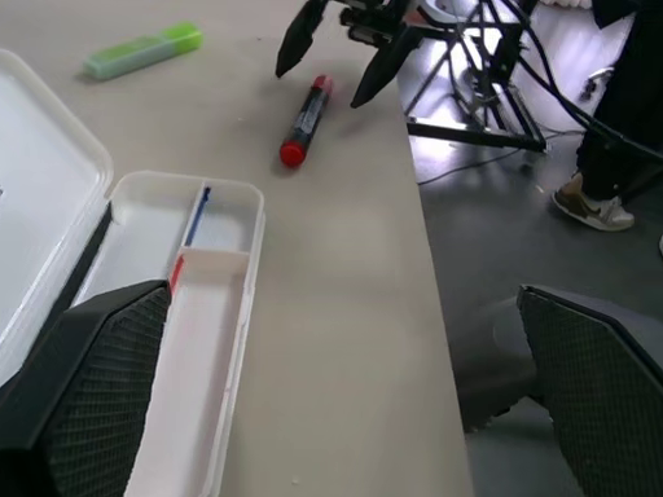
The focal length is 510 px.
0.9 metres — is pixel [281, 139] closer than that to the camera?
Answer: Yes
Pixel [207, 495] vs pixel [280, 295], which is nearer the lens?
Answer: Pixel [207, 495]
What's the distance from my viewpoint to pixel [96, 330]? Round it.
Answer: 0.07 metres
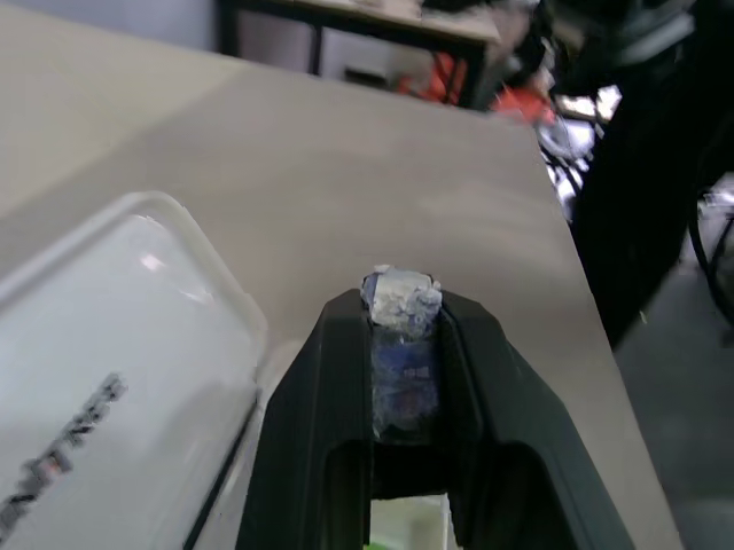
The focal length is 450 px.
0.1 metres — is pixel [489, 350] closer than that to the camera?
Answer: Yes
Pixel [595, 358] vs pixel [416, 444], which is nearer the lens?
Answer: Pixel [416, 444]
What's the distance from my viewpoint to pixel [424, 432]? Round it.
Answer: 0.07 metres
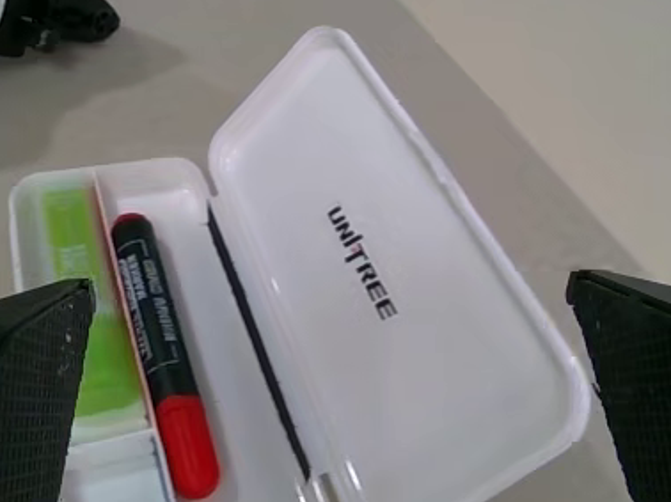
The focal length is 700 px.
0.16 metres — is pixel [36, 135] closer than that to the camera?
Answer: No
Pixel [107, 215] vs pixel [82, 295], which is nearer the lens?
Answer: Pixel [82, 295]
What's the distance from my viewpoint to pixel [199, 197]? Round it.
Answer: 0.32 metres
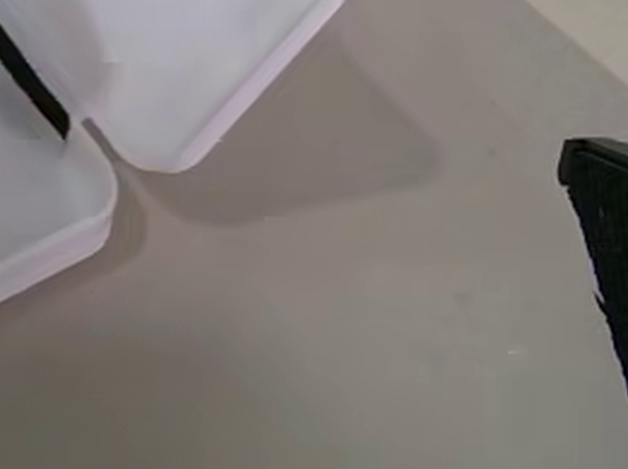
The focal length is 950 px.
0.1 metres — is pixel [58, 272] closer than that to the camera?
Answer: No
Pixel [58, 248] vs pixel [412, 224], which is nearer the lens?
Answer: Pixel [58, 248]
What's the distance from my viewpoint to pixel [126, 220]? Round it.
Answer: 0.27 metres
